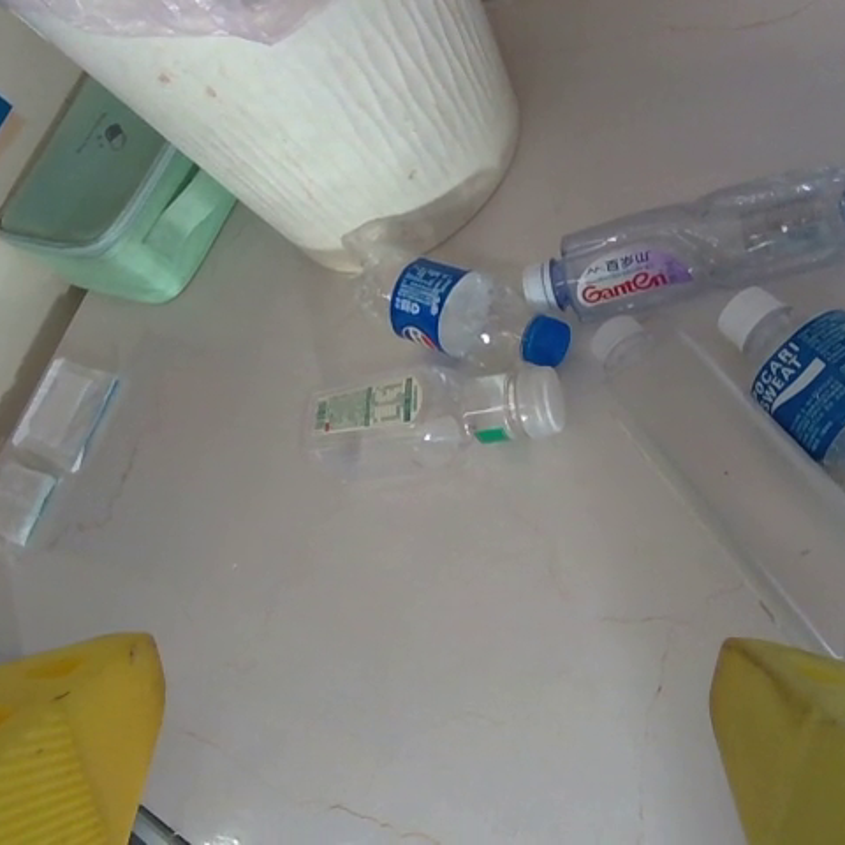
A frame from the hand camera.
> Relative to the blue-labelled bottle located at (837,384), is the gripper on the right? Write 1 for yes and 0 for no.
0
> With the blue-labelled bottle located at (837,384) as the goal, is the required motion of the white-capped bottle located at (432,414) to the left or to the right in the image?
Right.
> Would a 10 centimeters advance of the gripper push its fingertips past the spot where they're even with the white-capped bottle located at (432,414)? Write 1 for yes and 0 for no.
0
